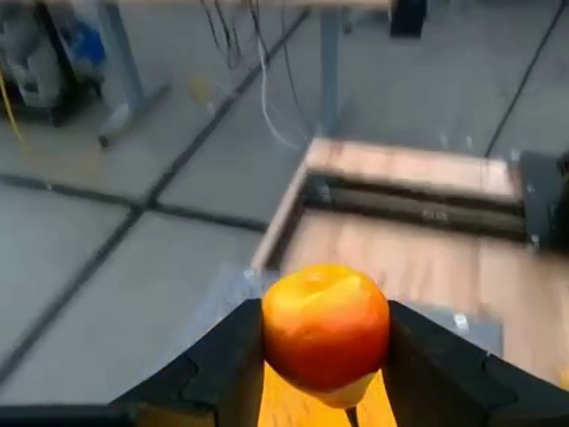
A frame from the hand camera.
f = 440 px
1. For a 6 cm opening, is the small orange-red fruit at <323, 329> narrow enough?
yes
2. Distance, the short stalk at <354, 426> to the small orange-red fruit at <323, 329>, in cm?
approximately 17.9 cm
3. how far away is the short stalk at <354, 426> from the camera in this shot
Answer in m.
approximately 0.241 m
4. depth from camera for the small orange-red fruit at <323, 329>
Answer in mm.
approximately 86 mm
